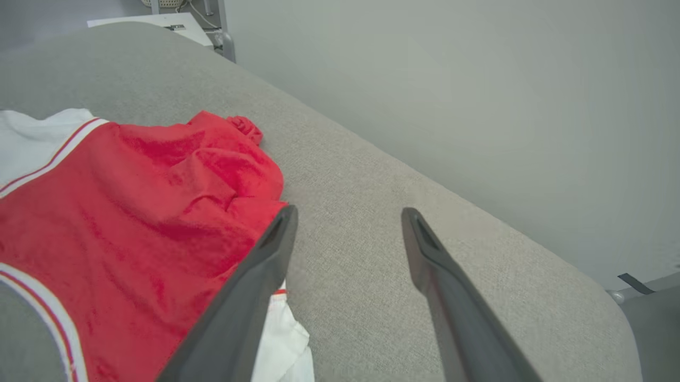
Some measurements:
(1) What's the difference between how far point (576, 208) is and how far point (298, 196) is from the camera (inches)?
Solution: around 5.7 in
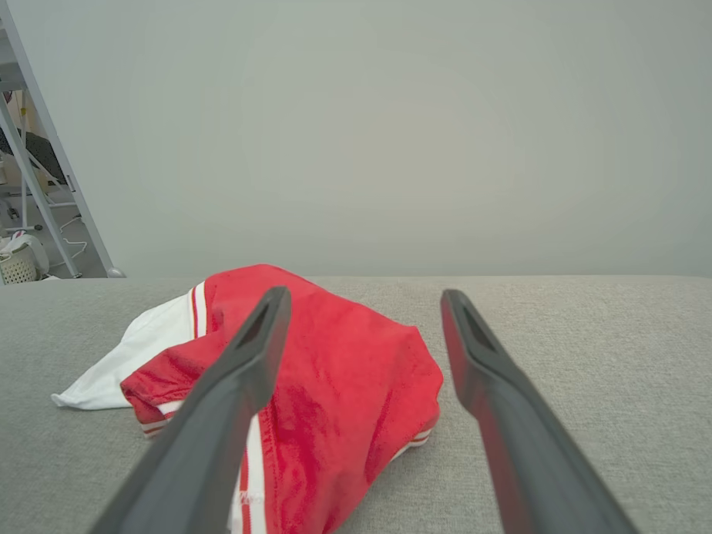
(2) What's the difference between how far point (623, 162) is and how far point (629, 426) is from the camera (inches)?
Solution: around 10.9 in
